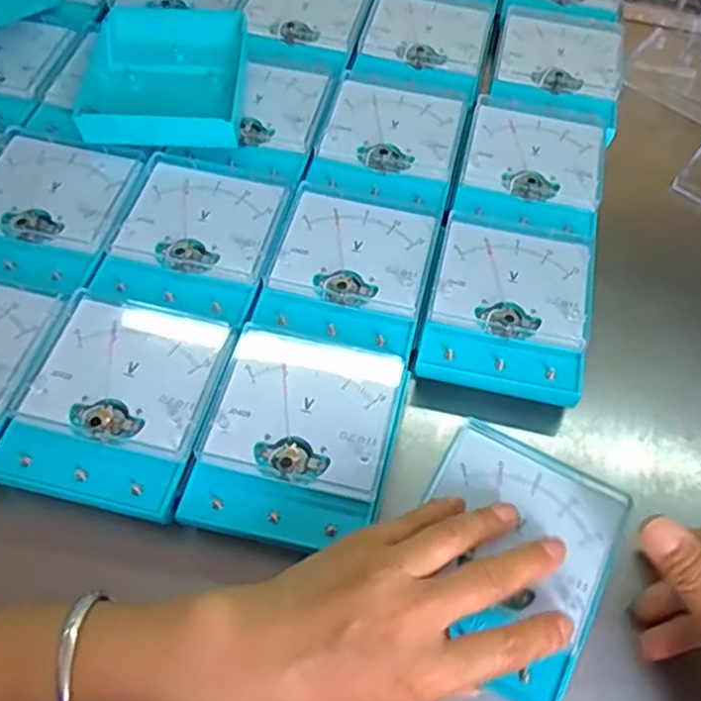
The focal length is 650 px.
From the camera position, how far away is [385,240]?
425 millimetres

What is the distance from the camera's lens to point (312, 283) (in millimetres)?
409

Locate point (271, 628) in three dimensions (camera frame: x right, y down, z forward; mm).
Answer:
(-32, 115, 276)

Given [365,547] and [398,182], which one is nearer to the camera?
[365,547]

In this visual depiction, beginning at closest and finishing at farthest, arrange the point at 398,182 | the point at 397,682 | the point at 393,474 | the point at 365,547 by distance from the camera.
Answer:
the point at 397,682, the point at 365,547, the point at 393,474, the point at 398,182

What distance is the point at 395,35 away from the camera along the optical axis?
517mm

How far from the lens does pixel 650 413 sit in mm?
397

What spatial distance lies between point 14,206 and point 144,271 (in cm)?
10.0

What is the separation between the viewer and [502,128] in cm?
46.9

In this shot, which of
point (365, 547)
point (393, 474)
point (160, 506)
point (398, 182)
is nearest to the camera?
point (365, 547)

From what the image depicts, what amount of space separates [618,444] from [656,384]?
0.051 m

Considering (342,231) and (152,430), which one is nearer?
(152,430)

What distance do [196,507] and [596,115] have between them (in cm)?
39.7

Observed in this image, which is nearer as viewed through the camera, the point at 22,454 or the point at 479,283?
the point at 22,454

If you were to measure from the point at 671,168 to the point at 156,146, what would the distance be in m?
0.385

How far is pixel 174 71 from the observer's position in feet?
1.580

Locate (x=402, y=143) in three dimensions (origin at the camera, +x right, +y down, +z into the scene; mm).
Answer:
(38, -148, 464)

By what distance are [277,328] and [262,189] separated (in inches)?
4.25

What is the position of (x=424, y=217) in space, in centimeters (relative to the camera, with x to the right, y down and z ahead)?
(5.0, -8.8, 42.9)

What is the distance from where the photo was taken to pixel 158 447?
1.168ft

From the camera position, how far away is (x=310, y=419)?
1.198 feet

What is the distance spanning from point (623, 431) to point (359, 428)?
0.166m

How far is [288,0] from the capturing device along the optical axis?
1.768ft
